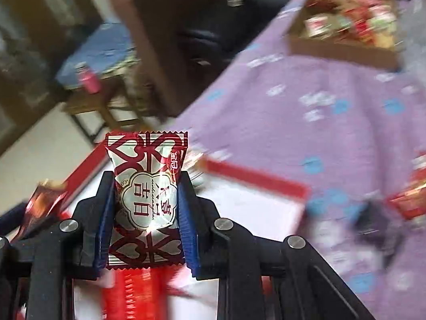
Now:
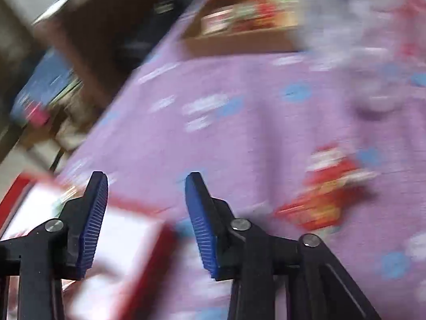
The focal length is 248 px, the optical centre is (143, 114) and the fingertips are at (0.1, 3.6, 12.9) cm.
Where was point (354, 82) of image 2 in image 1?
out of view
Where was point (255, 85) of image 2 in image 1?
[359, 92]
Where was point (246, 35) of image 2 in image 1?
[350, 46]
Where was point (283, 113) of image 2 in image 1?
[385, 121]
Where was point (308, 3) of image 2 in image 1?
[406, 32]
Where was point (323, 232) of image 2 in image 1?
[417, 220]
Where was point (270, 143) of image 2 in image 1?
[378, 144]
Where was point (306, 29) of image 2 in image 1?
[404, 55]
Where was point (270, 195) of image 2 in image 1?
[381, 186]
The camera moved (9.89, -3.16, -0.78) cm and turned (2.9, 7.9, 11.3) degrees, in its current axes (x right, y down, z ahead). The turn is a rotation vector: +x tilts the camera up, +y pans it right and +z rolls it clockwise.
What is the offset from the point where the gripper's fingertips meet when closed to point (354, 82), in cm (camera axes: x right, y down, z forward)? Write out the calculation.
Same point in image 1: out of view, so can't triangulate
Estimated depth ≈ 15.2 cm
Right of the camera ≈ 17.9 cm
Down from the camera ≈ -2.7 cm
Offset = (right, down, depth) - fingertips = (17.9, -2.7, 15.2) - (0.1, 3.6, 12.9) = (17.8, -6.3, 2.3) cm
Would the fingertips close on that exact spot? no
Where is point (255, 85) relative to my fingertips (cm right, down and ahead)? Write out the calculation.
Same point in image 1: (359, 92)
Lens distortion: too large to triangulate
Estimated depth ≈ 26.5 cm
Right of the camera ≈ 12.9 cm
Down from the camera ≈ -3.3 cm
Offset = (right, down, depth) - fingertips = (12.9, -3.3, 26.5) - (0.1, 3.6, 12.9) = (12.8, -6.9, 13.6) cm
Would the fingertips close on that exact spot? no
